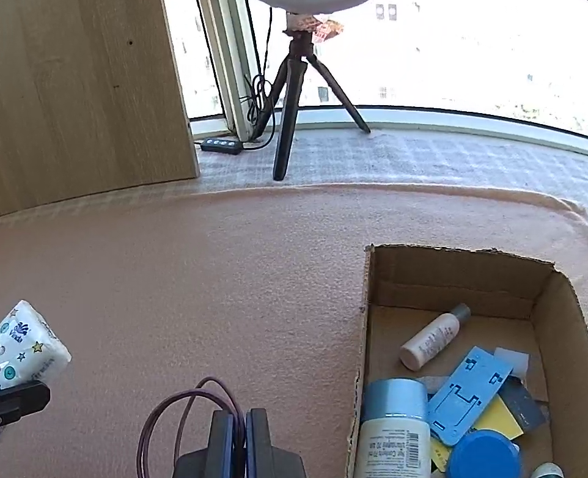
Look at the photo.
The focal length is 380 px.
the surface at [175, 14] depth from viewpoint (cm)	50.6
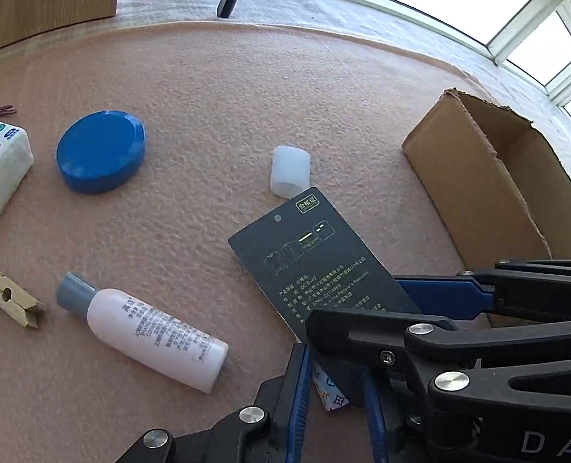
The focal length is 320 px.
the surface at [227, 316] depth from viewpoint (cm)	13.0
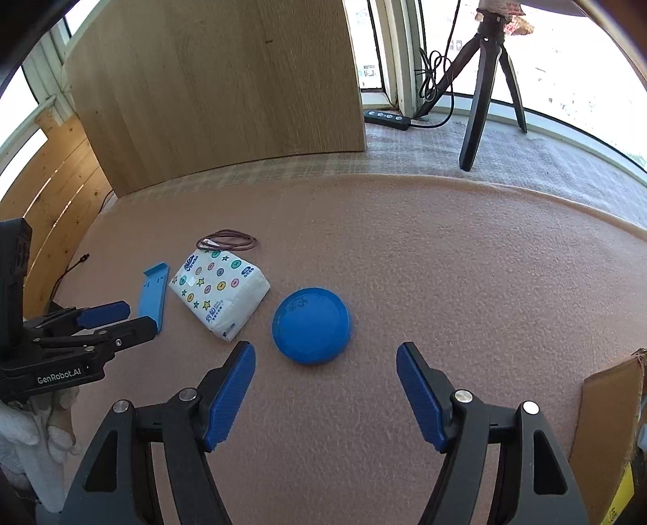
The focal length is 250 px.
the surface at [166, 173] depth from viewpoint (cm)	33.5
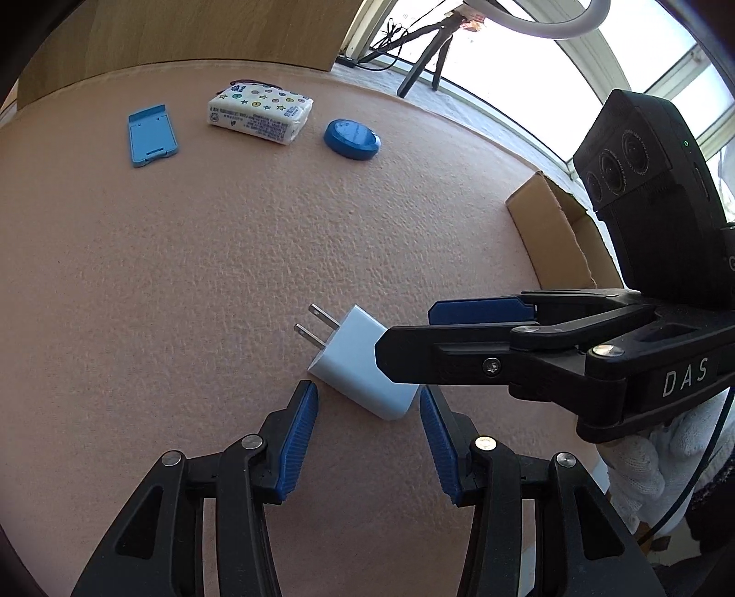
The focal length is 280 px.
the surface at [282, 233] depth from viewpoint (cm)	15.5
